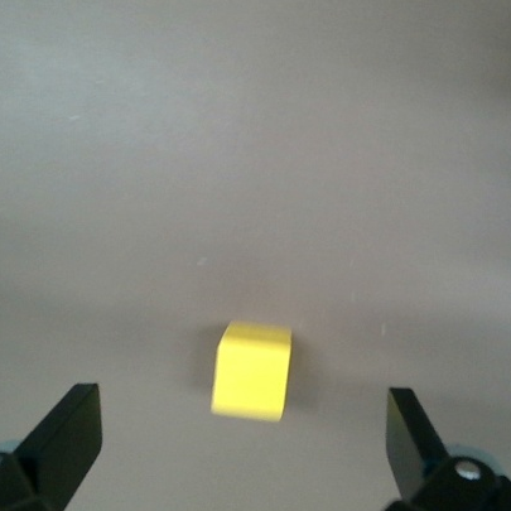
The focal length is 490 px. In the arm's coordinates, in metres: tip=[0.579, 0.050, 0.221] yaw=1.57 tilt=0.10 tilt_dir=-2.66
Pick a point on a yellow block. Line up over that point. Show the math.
Yellow block: pixel (254, 352)
Spot straight below the gripper: (277, 289)
Offset right in the image ≈ -0.014 m
Offset up in the image ≈ -0.033 m
Image right, in the arm's axes = (cos(yaw), sin(yaw)) = (cos(1.57), sin(1.57)) = (0.001, 1.000)
Image up, in the arm's axes = (-sin(yaw), cos(yaw)) = (-1.000, 0.001)
Move = offset right · image right + offset up · image up = -0.014 · (0.001, 1.000) + (-0.033) · (-1.000, 0.001) = (0.033, -0.014) m
Target = tip + move = (0.579, 0.050) + (0.033, -0.014) = (0.612, 0.036) m
Distance to move = √(0.033² + (-0.014)²) = 0.036 m
Already lined up (within 0.02 m)? 0.036 ≥ 0.02, so no
